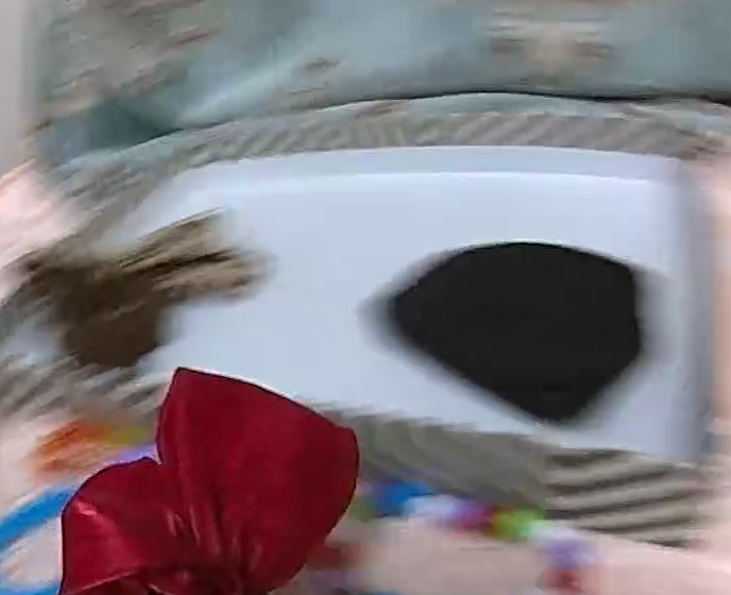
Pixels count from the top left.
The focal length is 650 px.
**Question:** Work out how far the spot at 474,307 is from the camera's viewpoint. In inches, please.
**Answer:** 8.8 inches

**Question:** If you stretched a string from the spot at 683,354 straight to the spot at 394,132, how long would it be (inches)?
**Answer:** 8.5 inches

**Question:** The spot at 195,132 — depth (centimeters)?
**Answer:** 50.3 centimeters

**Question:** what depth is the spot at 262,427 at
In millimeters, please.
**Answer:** 141 millimeters

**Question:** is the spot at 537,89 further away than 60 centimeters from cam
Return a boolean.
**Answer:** false

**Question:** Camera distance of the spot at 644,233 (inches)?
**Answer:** 11.5 inches

